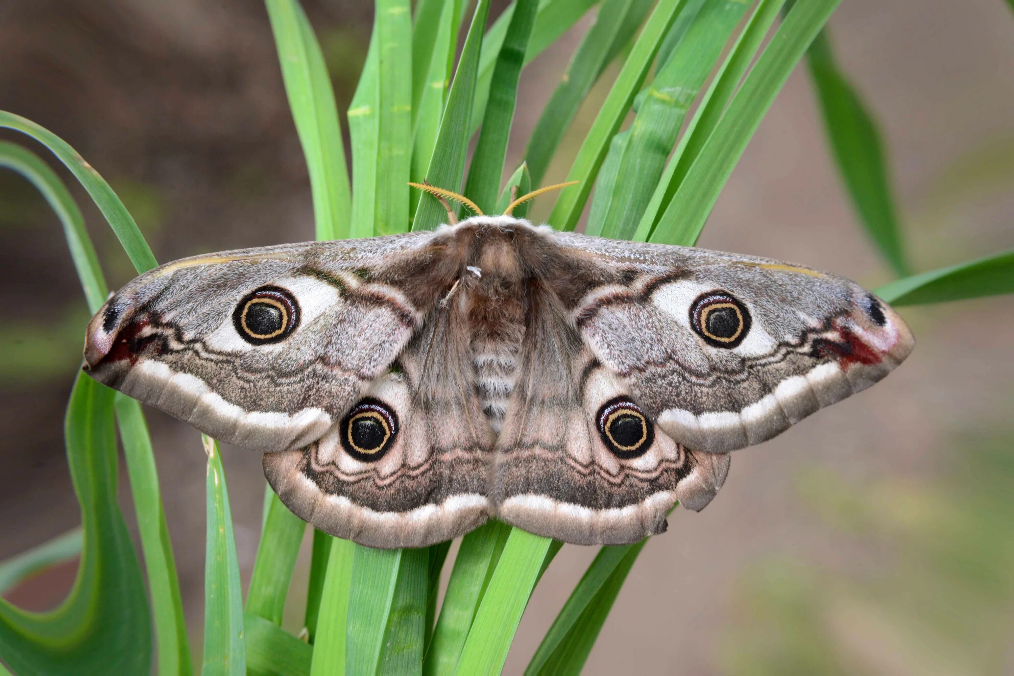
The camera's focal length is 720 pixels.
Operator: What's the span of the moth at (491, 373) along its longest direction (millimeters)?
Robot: Around 66 millimeters
